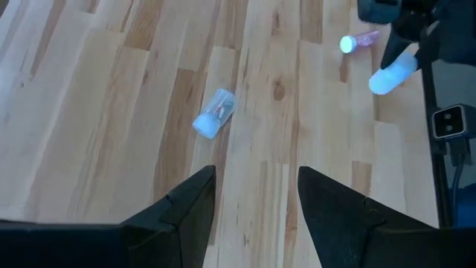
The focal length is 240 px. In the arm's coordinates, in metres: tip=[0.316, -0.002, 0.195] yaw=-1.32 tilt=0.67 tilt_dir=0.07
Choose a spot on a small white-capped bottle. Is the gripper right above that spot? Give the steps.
Small white-capped bottle: at (217, 112)
Going straight down, the gripper lands at: (225, 201)
Error right in the image: about -0.013 m
Error up in the image: about 0.109 m
Image right, in the arm's axes = (cos(yaw), sin(yaw)) = (cos(-1.32), sin(-1.32)) = (0.248, -0.969)
Image up, in the arm's axes = (-sin(yaw), cos(yaw)) = (0.969, 0.248)
Move = error right * image right + error up * image up = -0.013 * (0.248, -0.969) + 0.109 * (0.969, 0.248) = (0.102, 0.040) m
Target = tip + move = (0.316, -0.002) + (0.102, 0.040) = (0.418, 0.038) m
Length of the move = sqrt(0.102^2 + 0.040^2) = 0.110 m
Lined up (within 0.02 m)? 0.110 >= 0.02, so no
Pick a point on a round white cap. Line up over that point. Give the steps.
Round white cap: at (347, 41)
Going straight down, the gripper lands at: (225, 201)
Error right in the image: about 0.194 m
Error up in the image: about 0.248 m
Image right, in the arm's axes = (cos(yaw), sin(yaw)) = (cos(-1.32), sin(-1.32)) = (0.248, -0.969)
Image up, in the arm's axes = (-sin(yaw), cos(yaw)) = (0.969, 0.248)
Move = error right * image right + error up * image up = 0.194 * (0.248, -0.969) + 0.248 * (0.969, 0.248) = (0.288, -0.126) m
Target = tip + move = (0.316, -0.002) + (0.288, -0.126) = (0.604, -0.128) m
Length of the move = sqrt(0.288^2 + (-0.126)^2) = 0.314 m
Lined up already (within 0.02 m)? 0.314 >= 0.02, so no
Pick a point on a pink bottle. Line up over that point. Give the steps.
Pink bottle: at (364, 39)
Going straight down, the gripper lands at: (225, 201)
Error right in the image: about 0.228 m
Error up in the image: about 0.257 m
Image right, in the arm's axes = (cos(yaw), sin(yaw)) = (cos(-1.32), sin(-1.32)) = (0.248, -0.969)
Image up, in the arm's axes = (-sin(yaw), cos(yaw)) = (0.969, 0.248)
Move = error right * image right + error up * image up = 0.228 * (0.248, -0.969) + 0.257 * (0.969, 0.248) = (0.306, -0.157) m
Target = tip + move = (0.316, -0.002) + (0.306, -0.157) = (0.622, -0.159) m
Length of the move = sqrt(0.306^2 + (-0.157)^2) = 0.344 m
Lined up already (within 0.02 m)? 0.344 >= 0.02, so no
